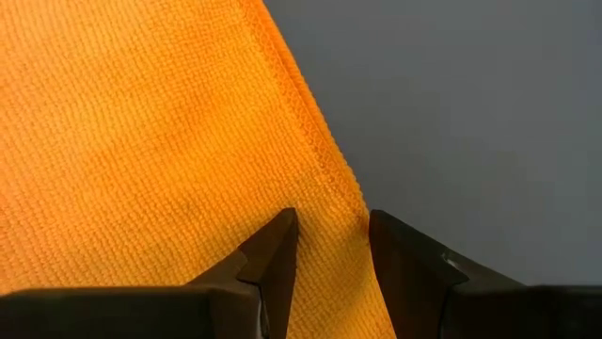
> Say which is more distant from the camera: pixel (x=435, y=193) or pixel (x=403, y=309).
pixel (x=435, y=193)
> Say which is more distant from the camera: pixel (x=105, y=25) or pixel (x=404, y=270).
pixel (x=105, y=25)
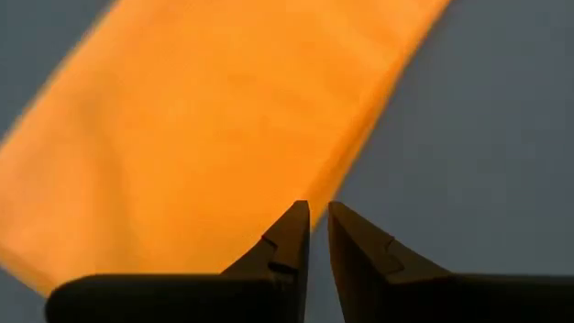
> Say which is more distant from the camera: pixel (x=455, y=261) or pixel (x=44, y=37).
pixel (x=44, y=37)
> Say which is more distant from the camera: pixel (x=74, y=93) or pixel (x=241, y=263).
pixel (x=74, y=93)
